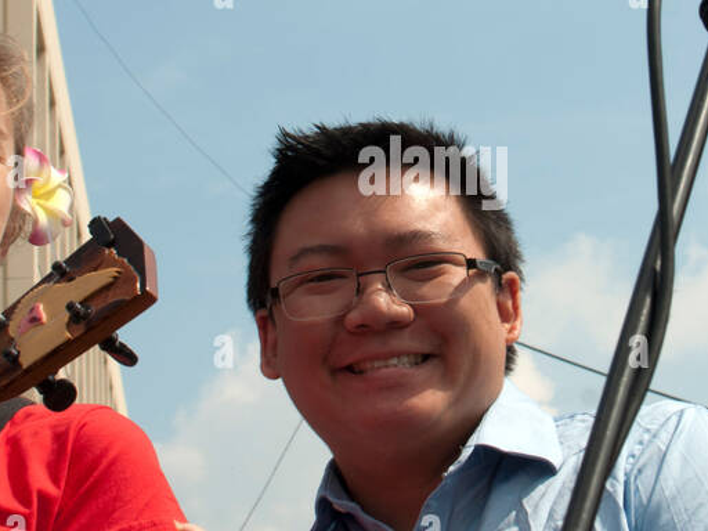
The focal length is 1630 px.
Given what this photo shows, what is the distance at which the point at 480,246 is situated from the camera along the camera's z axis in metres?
3.77

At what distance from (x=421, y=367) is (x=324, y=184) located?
56cm

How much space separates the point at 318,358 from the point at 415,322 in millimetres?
225

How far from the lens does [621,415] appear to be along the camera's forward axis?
1.53m

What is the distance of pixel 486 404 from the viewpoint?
11.4ft

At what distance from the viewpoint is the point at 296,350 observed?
3.58 metres

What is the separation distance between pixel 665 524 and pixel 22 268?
48.9ft

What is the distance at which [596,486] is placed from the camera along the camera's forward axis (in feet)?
4.88

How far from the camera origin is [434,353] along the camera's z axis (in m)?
3.51

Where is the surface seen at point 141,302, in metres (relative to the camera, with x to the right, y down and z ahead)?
(-0.31, 0.05, 2.41)

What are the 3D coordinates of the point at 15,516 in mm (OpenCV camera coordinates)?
(-563, 419, 2766)

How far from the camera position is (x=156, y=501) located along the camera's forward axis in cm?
283

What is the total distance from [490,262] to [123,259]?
1358 mm

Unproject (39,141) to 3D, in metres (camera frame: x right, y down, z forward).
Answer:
(-4.20, -1.66, 22.08)

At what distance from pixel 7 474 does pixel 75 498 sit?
0.43 feet

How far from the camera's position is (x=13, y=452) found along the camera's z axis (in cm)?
291

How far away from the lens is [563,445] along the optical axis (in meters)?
3.34

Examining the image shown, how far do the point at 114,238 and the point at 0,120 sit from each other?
3.28ft
